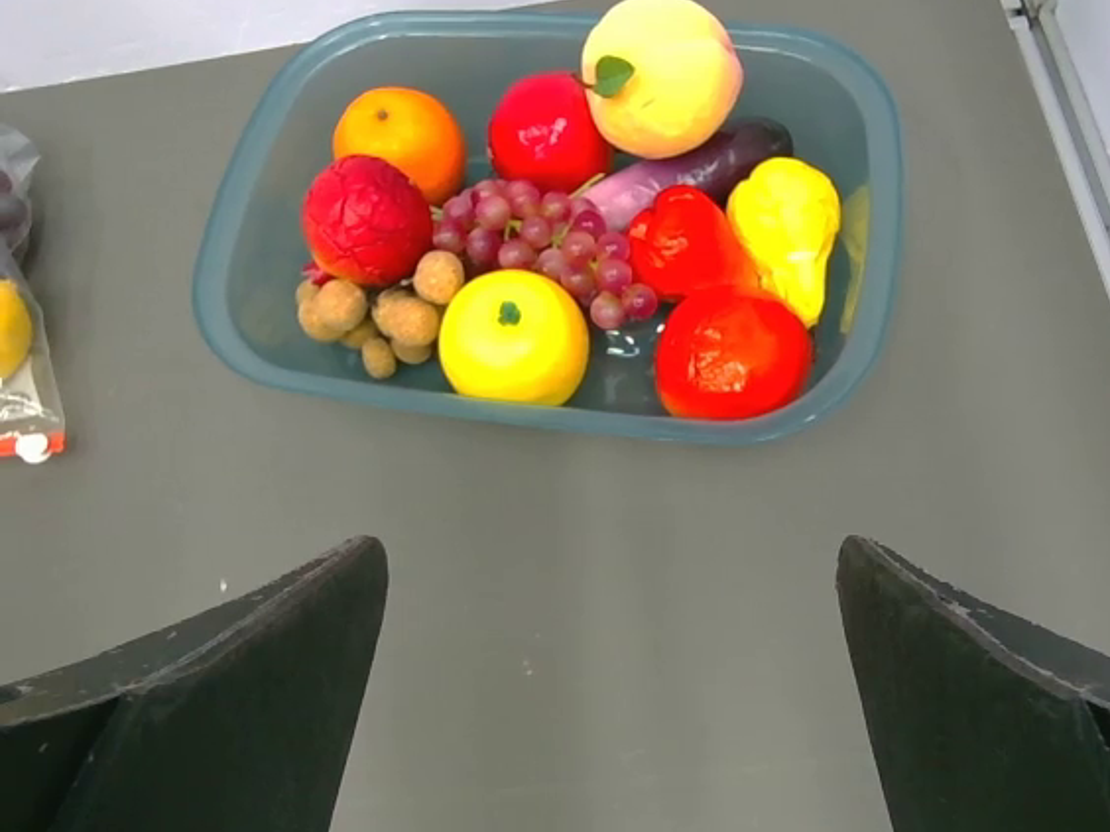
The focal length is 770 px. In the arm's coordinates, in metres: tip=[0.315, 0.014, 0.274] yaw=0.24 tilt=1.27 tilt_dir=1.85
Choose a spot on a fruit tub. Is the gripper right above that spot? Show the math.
Fruit tub: at (807, 81)
Going straight down, the gripper lands at: (676, 683)
Offset right in the image ≈ 0.085 m
Offset up in the image ≈ 0.319 m
Image right, in the arm's axes = (cos(yaw), sin(yaw)) = (cos(0.24), sin(0.24)) = (0.971, 0.238)
Image up, in the arm's axes = (-sin(yaw), cos(yaw)) = (-0.238, 0.971)
Move = offset right × image right + offset up × image up = 0.085 × (0.971, 0.238) + 0.319 × (-0.238, 0.971) = (0.007, 0.330) m
Goal = tip + move = (0.315, 0.014) + (0.007, 0.330) = (0.322, 0.344) m
Length of the move = √(0.007² + 0.330²) = 0.330 m
Lined up (within 0.02 m)? 0.330 ≥ 0.02, so no
